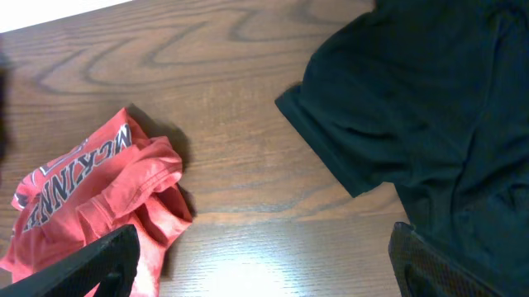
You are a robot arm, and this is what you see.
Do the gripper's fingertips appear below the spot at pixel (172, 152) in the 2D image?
Yes.

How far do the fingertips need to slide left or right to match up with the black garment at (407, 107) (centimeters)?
It's 16.3 cm to the right.

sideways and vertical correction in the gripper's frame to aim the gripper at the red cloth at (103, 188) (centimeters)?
It's 18.4 cm to the left and 10.0 cm down in the gripper's frame.

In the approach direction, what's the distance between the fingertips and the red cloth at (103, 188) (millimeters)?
Approximately 187 mm.

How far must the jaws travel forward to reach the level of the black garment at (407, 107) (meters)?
0.223 m ahead.

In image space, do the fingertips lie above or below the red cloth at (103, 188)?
In the picture, the fingertips are below the red cloth at (103, 188).

